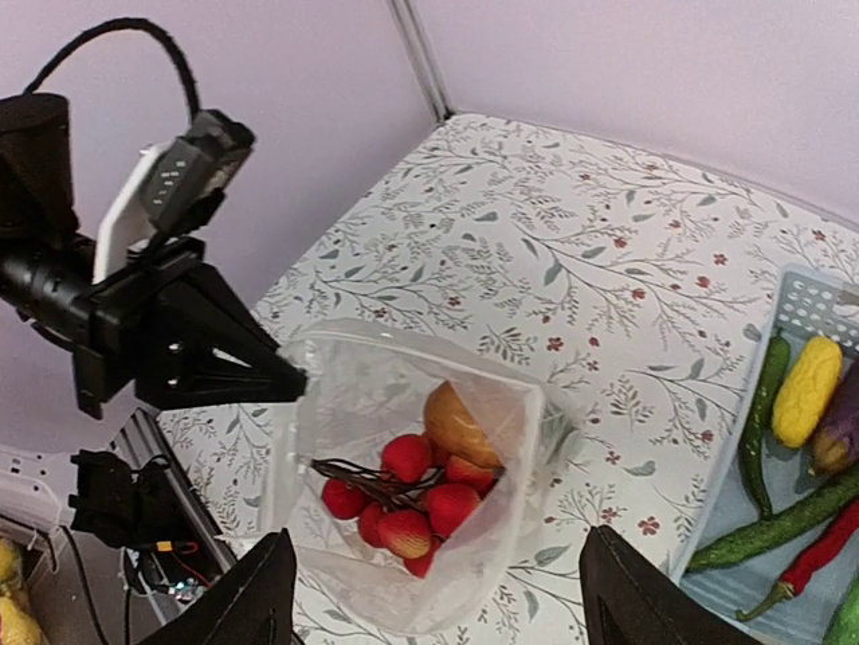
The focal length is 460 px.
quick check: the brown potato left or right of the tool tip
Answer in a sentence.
I'd say right.
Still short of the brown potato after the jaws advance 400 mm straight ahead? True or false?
false
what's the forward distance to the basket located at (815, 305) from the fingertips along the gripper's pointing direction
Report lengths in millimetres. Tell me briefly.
221 mm ahead.
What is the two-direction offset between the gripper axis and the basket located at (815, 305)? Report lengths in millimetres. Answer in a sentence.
You'd move 342 mm right and 33 mm down.
